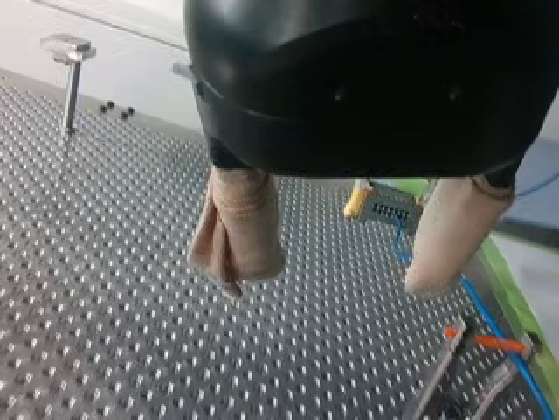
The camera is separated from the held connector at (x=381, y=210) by three hundred eighty-one millimetres.
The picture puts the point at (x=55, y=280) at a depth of four hundred nineteen millimetres.
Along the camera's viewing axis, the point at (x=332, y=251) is six hundred three millimetres out.
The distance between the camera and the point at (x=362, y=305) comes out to five hundred nineteen millimetres.
